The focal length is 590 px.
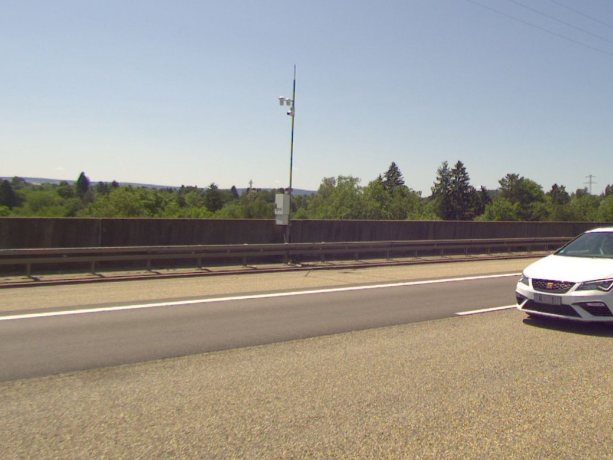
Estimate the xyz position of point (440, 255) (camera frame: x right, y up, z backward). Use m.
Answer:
(4.99, -0.92, -21.36)

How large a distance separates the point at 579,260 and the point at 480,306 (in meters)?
2.11

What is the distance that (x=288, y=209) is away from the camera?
1828cm

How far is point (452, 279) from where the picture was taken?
14.9 metres

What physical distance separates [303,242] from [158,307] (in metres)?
7.80

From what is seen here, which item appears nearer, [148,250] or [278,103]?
[148,250]

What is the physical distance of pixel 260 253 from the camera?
55.8 feet

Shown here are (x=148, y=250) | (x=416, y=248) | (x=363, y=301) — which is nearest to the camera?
(x=363, y=301)

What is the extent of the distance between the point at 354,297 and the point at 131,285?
210 inches

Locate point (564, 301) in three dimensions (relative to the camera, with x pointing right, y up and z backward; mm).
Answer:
(3537, -949, -7661)

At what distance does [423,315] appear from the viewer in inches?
348

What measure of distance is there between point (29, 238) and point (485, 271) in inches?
464

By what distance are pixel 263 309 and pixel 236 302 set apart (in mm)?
1017

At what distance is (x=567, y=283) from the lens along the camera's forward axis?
7.71m

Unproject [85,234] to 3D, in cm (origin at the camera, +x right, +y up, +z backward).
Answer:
(-548, -9, -1574)

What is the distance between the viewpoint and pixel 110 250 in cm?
1486

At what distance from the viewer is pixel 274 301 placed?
1082 cm

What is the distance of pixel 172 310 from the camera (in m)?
9.99

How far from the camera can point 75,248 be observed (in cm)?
1442

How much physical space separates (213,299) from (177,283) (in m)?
2.63

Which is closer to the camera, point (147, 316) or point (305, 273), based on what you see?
point (147, 316)

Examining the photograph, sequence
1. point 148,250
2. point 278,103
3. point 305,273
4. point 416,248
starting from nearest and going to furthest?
point 148,250
point 305,273
point 278,103
point 416,248

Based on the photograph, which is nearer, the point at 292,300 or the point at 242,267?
the point at 292,300
